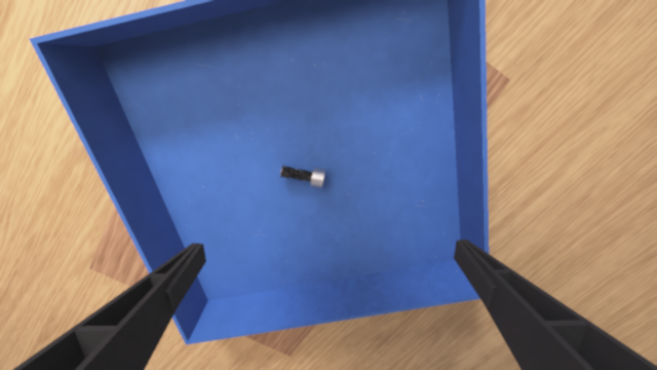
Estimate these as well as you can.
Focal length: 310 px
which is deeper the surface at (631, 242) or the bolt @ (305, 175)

The surface at (631, 242).

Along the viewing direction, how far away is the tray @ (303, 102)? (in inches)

8.5 inches.

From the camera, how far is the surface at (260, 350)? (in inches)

12.2 inches.

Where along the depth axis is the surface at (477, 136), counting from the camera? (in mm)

186 millimetres.

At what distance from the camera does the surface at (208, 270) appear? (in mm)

269 millimetres.

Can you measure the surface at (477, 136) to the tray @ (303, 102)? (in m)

0.114 metres.

